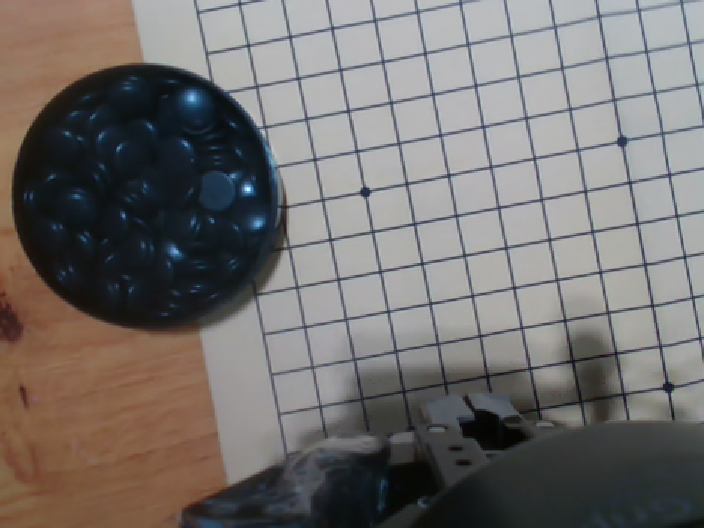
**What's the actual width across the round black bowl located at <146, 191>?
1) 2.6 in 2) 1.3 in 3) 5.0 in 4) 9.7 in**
3)

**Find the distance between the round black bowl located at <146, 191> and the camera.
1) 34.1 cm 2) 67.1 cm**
1)

